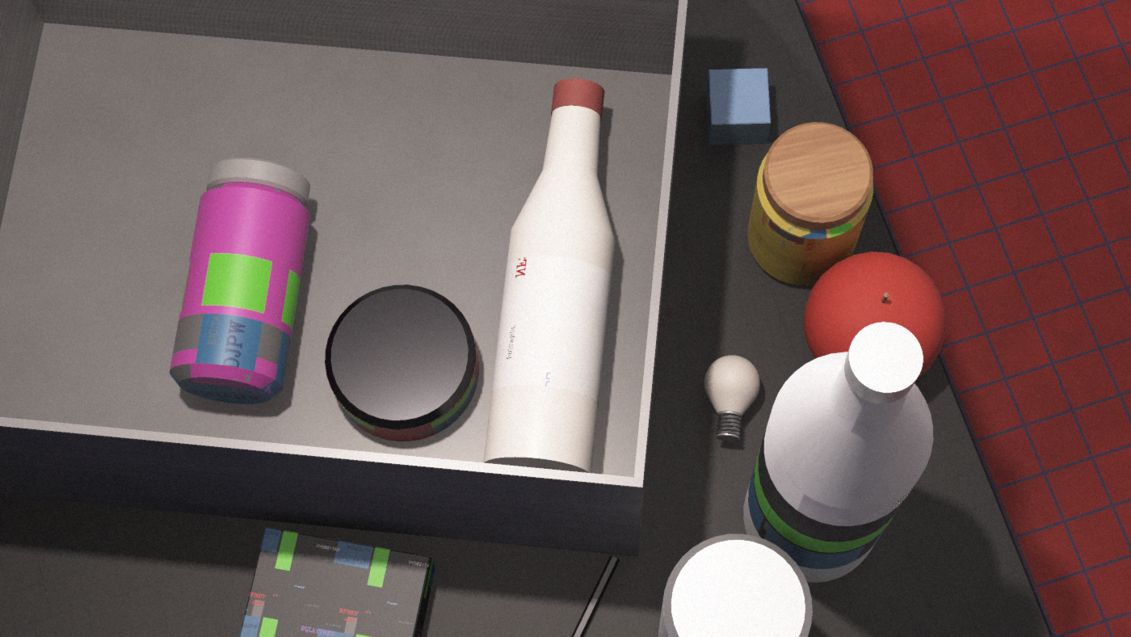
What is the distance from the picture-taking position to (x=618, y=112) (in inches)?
44.04

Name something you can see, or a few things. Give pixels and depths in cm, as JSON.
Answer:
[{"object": "block", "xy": [737, 106], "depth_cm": 108.8}]

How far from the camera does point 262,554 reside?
101.1cm

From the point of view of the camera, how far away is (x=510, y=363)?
101.5cm

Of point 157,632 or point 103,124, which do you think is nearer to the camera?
point 157,632

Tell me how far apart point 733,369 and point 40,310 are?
0.406 metres

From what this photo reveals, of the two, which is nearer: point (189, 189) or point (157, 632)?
point (157, 632)

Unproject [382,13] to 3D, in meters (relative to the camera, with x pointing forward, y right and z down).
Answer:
(1.088, -0.107, -0.179)

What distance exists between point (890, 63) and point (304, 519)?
1057mm

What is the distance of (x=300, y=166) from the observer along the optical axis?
111.3cm

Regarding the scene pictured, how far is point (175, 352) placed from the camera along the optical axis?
40.38 inches

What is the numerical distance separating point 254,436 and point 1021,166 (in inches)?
41.10

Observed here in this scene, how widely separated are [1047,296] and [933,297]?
2.771 feet

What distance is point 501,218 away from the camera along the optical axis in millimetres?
1099

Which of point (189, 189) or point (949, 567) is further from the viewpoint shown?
point (189, 189)

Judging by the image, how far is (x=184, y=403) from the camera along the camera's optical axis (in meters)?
1.068

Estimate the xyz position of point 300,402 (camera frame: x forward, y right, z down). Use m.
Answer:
(1.066, -0.152, 0.049)

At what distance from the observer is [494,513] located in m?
0.967
